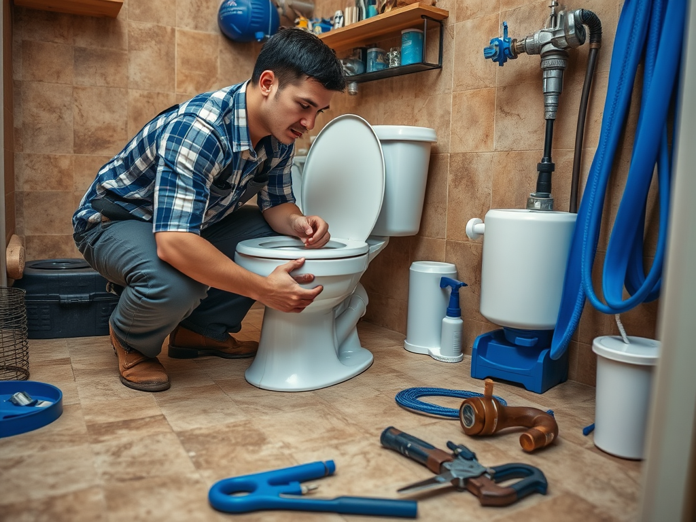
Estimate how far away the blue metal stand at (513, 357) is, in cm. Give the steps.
Opposite edges: (471, 358), (568, 363)
Real size ~ 28.2 cm
Size in the image = sqrt((568 - 471)**2 + (363 - 358)**2) = 97 px
Focal length ~ 610 px
Distance = focal length * real size / size in the image = 610 * 28.2 / 97 = 177.3 cm
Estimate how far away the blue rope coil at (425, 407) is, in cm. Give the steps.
Opposite edges: (396, 394), (506, 405)
Real size ~ 28.7 cm
Size in the image = sqrt((506 - 396)**2 + (405 - 394)**2) = 111 px
Distance = focal length * real size / size in the image = 610 * 28.7 / 111 = 157.7 cm
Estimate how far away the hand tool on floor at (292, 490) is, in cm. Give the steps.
Opposite edges: (207, 495), (417, 502)
Real size ~ 36.1 cm
Size in the image = sqrt((417 - 207)**2 + (502 - 495)**2) = 210 px
Distance = focal length * real size / size in the image = 610 * 36.1 / 210 = 104.9 cm
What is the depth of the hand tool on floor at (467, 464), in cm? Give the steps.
Opposite edges: (380, 444), (547, 484)
Real size ~ 32.3 cm
Size in the image = sqrt((547 - 380)**2 + (484 - 444)**2) = 172 px
Distance = focal length * real size / size in the image = 610 * 32.3 / 172 = 114.6 cm
